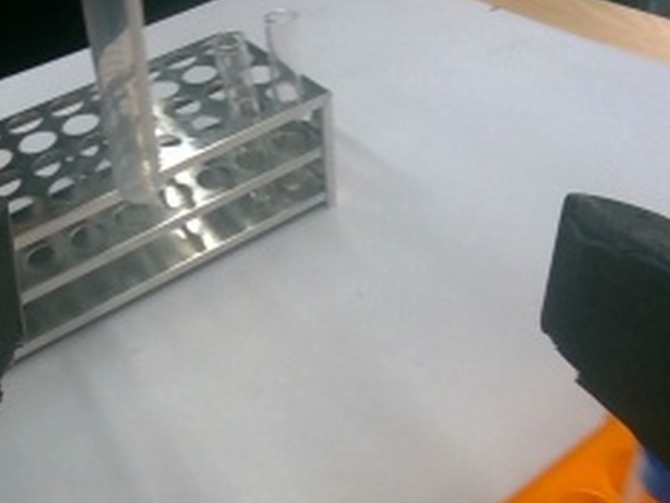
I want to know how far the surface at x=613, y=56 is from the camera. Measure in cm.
That's 46.2 centimetres.
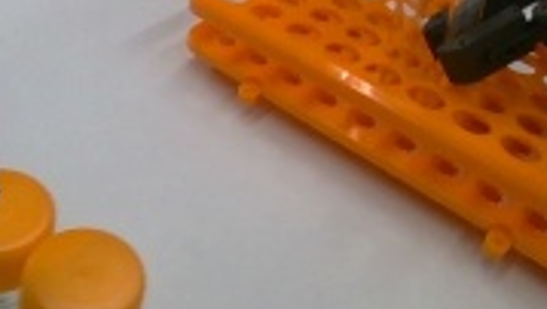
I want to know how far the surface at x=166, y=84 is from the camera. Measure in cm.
That's 35.2 centimetres.
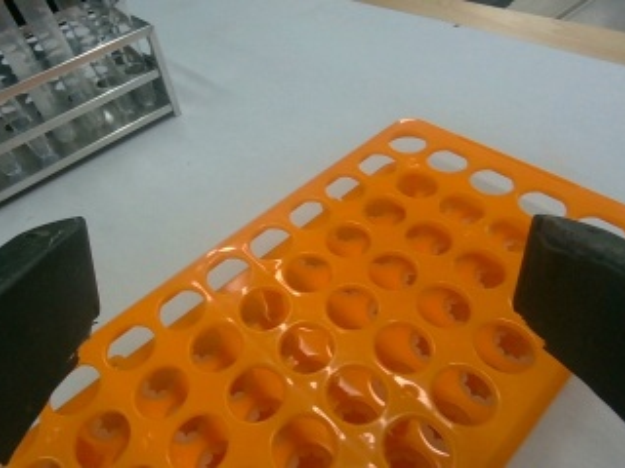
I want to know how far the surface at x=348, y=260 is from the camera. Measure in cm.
That's 16.7 centimetres.
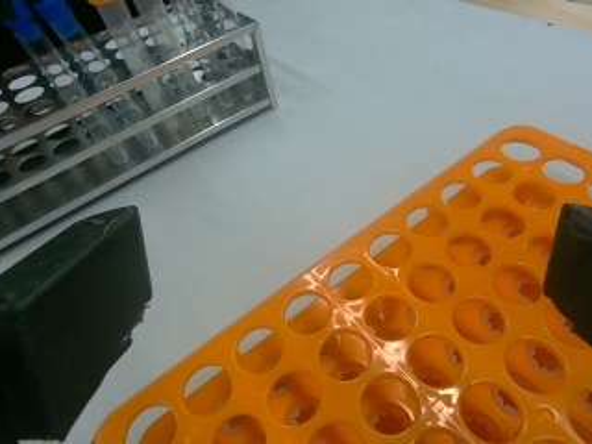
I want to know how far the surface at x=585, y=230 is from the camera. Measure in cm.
That's 7.0 centimetres.
